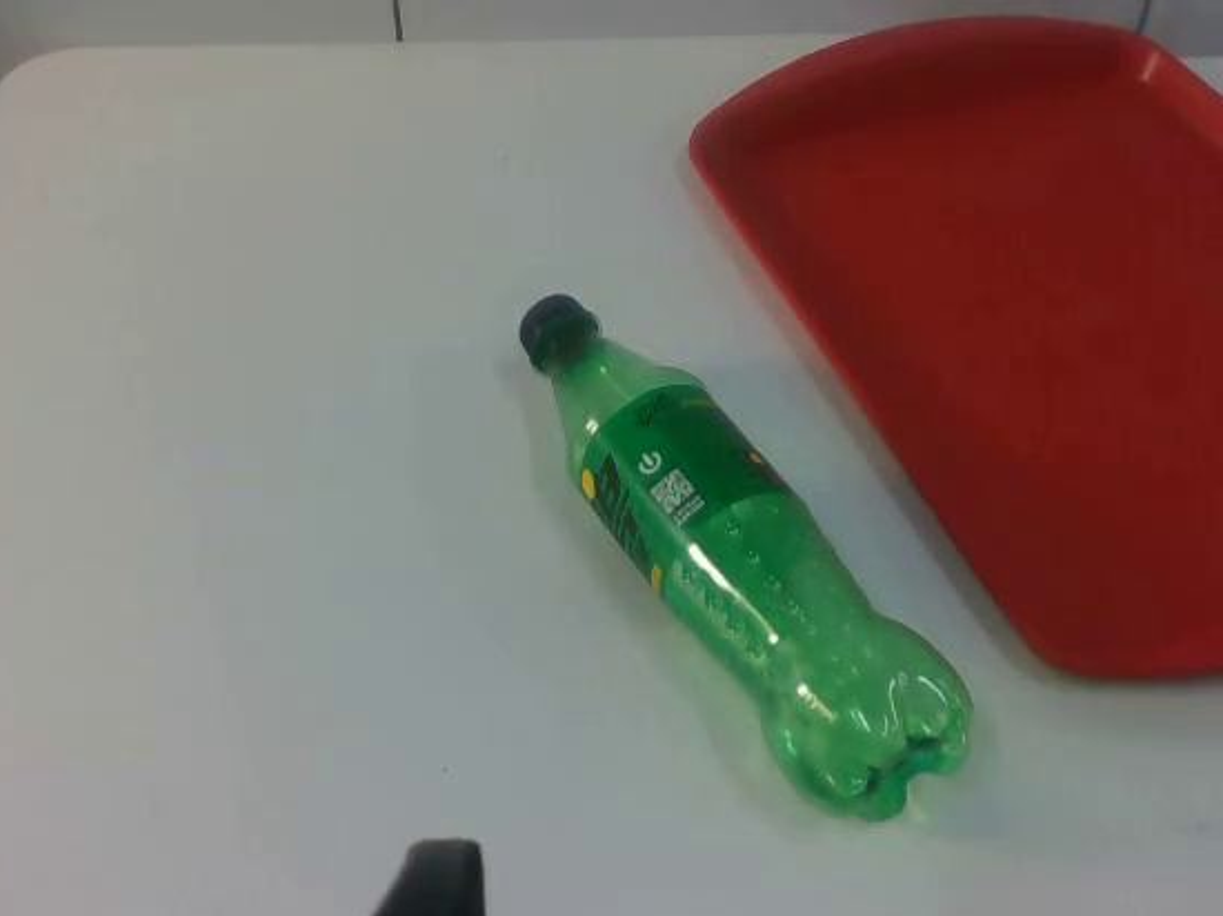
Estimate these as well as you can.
Q1. When a scanner sweeps this picture from top to bottom, does it reach the green bottle seen at column 863, row 710 earlier than the black cap seen at column 559, row 312?
A1. no

Q2. For a viewer looking at a mirror reflection of this photo, which item sits on the left-hand side, the black cap seen at column 559, row 312 or the green bottle seen at column 863, row 710?
A2. the green bottle

Q3. If the green bottle seen at column 863, row 710 and the black cap seen at column 559, row 312 traded places in a tray, with the green bottle seen at column 863, row 710 moving to where the black cap seen at column 559, row 312 is, which way in the image would the green bottle seen at column 863, row 710 move, left or right?
A3. left

Q4. If you index the photo as a matrix with rows counted from the top, does the green bottle seen at column 863, row 710 sit in an earlier row than the black cap seen at column 559, row 312?
A4. no

